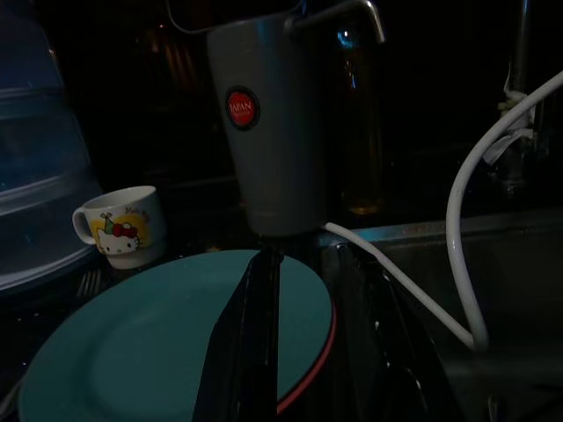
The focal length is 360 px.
Given the spot at (28, 289) and the spot at (112, 310), the farther one from the lens is the spot at (28, 289).
The spot at (23, 292) has a depth from the camera of 41.8 centimeters.
The camera depth at the spot at (300, 83) is 39.2 centimeters.
The spot at (227, 93) lies at roughly 40.1 centimeters from the camera.
The distance between the camera and the spot at (67, 212) comes out to 45.4 centimeters.
The image puts the spot at (295, 124) at a depth of 40.2 centimeters.
Measured in 3D, the distance from the spot at (227, 93) to the spot at (67, 212) is 25.7 centimeters.
